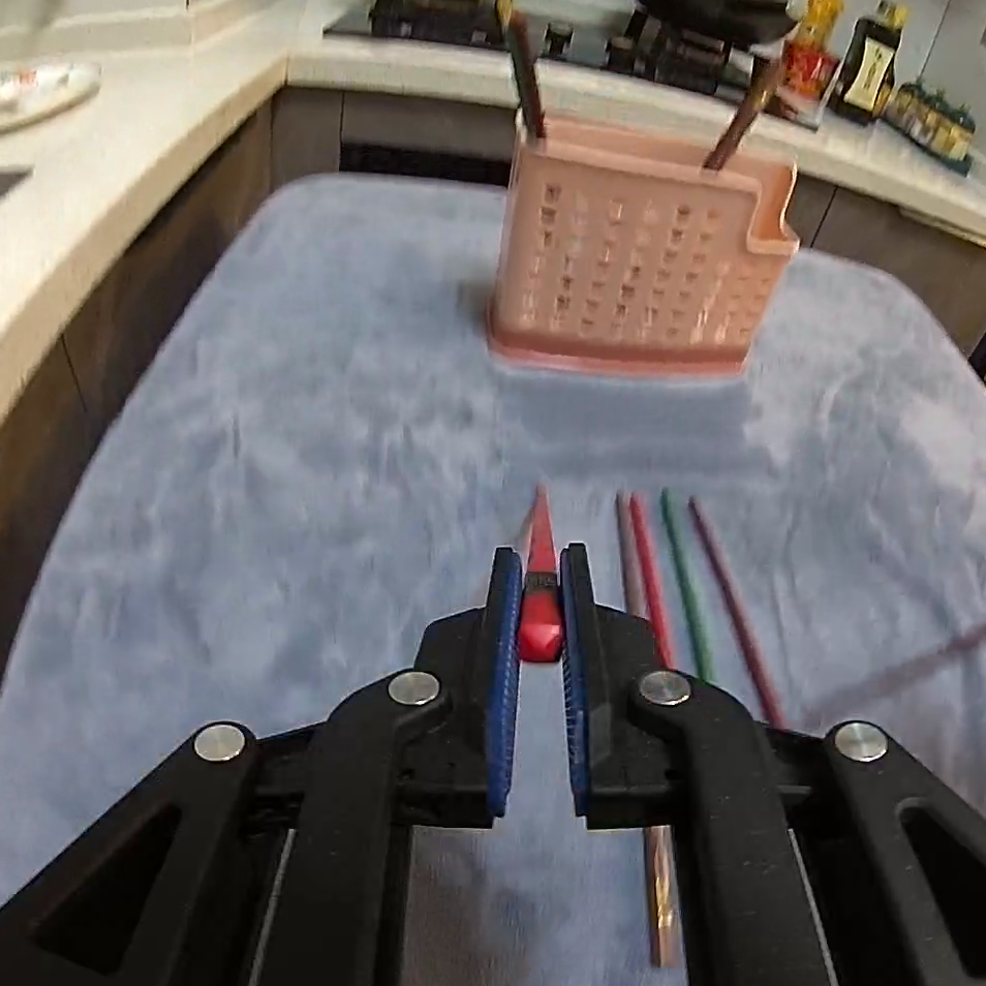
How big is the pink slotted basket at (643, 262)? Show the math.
True span ≈ 15.9 cm
Edges: (629, 373), (666, 135)
Span in pixels = √((666 - 629)² + (373 - 135)²) = 241 px
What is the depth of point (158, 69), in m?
0.56
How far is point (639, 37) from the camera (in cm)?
101.2
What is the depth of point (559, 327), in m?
0.40
